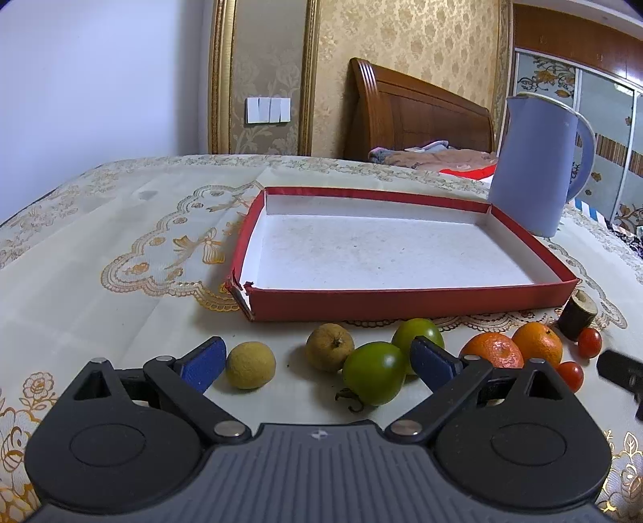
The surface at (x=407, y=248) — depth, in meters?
0.308 meters from the camera.
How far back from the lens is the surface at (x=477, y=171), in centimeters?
Estimated at 128.8 centimeters.
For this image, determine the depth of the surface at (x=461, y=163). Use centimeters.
130.7 centimeters, roughly.
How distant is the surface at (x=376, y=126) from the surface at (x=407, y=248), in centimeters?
Best guess: 105.2 centimeters.
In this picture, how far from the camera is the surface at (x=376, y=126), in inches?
It's about 46.2 inches away.
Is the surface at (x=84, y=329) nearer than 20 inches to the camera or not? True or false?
True.
